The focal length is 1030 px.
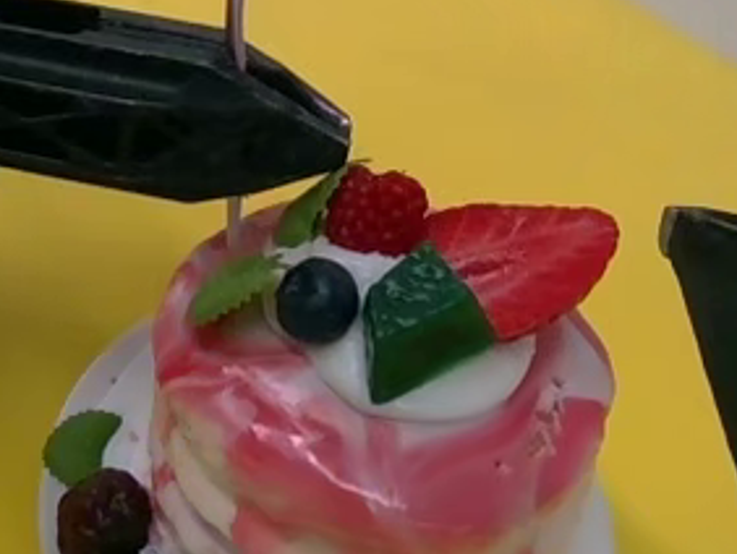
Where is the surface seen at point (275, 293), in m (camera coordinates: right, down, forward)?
(-0.016, 0.003, 0.174)

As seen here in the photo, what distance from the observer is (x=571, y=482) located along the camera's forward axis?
0.590ft

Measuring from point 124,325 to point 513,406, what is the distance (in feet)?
0.40

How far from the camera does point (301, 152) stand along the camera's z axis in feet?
0.60

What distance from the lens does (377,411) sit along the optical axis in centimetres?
16.8

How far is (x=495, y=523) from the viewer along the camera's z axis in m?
0.17

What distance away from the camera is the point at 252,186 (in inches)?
7.33

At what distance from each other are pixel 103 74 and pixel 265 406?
0.211 feet

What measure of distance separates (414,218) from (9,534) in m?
0.11

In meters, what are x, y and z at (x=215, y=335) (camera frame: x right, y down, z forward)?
(-0.027, 0.010, 0.179)

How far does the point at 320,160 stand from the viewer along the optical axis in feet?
0.61

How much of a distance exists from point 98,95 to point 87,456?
8.3 cm

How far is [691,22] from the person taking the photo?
0.46m

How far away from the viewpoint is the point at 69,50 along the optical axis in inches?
6.90

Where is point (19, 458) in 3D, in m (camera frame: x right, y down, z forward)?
(-0.079, 0.041, 0.228)

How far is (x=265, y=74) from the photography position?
0.18 m
